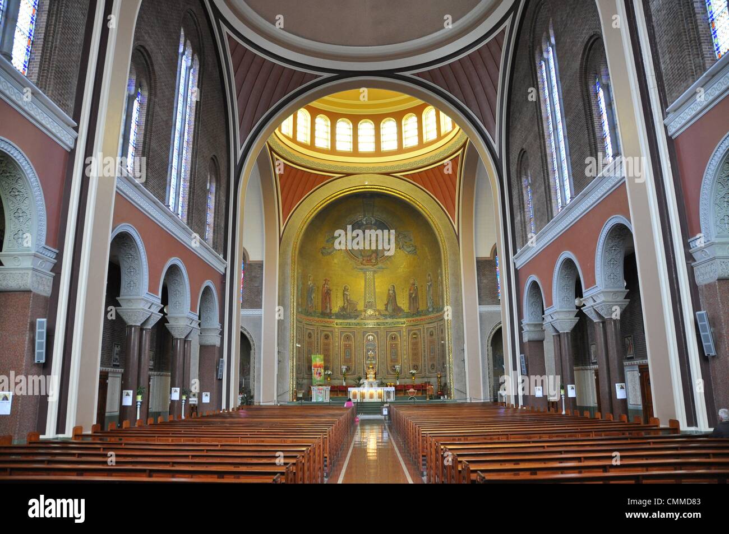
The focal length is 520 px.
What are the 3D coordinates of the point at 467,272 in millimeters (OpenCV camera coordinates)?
(5944, 322, 29688)

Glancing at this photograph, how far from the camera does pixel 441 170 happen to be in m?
30.1

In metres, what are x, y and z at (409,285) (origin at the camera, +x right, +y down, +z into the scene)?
(3.03, 1.26, 35.09)

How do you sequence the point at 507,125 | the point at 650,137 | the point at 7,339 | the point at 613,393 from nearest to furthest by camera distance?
the point at 7,339 < the point at 650,137 < the point at 613,393 < the point at 507,125

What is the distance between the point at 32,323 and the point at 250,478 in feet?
19.8

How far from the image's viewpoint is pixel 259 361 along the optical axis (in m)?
28.6

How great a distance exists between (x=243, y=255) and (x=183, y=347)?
1488 centimetres

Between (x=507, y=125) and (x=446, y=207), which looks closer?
(x=507, y=125)

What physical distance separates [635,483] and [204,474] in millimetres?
3763

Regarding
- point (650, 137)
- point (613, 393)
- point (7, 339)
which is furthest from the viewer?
point (613, 393)

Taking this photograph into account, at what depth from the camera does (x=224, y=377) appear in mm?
18172

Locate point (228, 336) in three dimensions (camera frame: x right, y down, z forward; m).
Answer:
(-4.96, 2.54, 18.84)

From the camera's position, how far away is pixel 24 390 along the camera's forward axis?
8273mm

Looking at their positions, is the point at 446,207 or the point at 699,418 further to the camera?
the point at 446,207

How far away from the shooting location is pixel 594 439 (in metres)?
7.07

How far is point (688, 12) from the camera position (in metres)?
9.41

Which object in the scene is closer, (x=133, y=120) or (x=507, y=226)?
(x=133, y=120)

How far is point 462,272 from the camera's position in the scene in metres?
29.7

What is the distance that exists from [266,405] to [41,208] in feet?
59.2

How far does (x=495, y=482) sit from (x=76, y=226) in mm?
8704

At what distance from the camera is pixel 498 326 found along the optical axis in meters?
29.0

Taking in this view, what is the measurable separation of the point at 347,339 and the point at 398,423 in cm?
1745

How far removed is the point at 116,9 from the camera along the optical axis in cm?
1060
